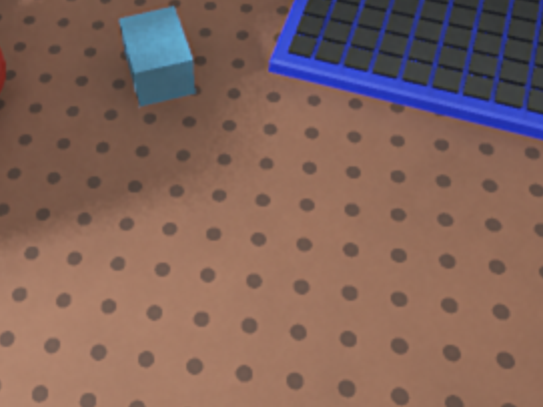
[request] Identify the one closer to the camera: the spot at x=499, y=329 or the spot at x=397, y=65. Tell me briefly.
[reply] The spot at x=499, y=329, I think.
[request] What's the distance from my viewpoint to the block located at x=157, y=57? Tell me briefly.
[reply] Close to 488mm.
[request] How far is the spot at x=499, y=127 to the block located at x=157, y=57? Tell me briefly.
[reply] About 220mm apart.
